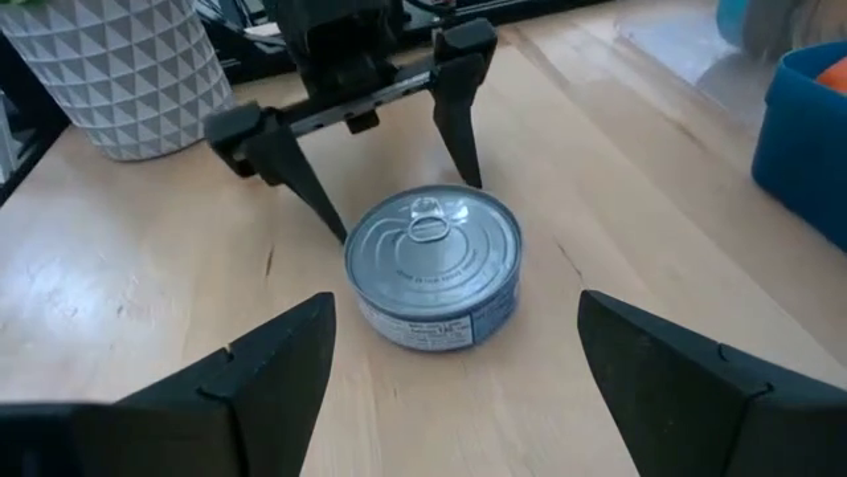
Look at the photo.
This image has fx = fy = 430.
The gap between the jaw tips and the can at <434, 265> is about 3 inches.
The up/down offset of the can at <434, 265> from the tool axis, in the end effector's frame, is 1 inch down.
